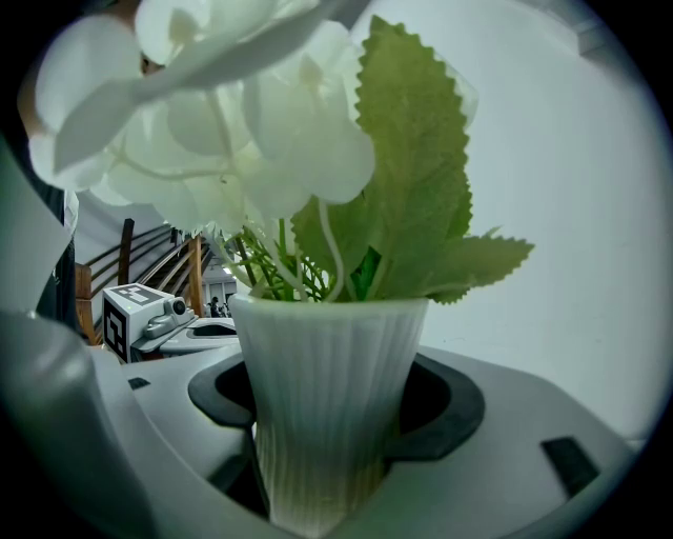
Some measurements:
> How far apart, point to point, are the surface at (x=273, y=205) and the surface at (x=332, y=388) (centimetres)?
9 centimetres
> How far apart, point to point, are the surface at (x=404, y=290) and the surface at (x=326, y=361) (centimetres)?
5 centimetres
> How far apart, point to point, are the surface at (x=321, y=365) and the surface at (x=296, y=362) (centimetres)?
1 centimetre
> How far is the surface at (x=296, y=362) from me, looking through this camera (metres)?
0.06 metres
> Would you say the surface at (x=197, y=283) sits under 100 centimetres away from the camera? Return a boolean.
False
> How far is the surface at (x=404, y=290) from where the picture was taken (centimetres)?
8 centimetres
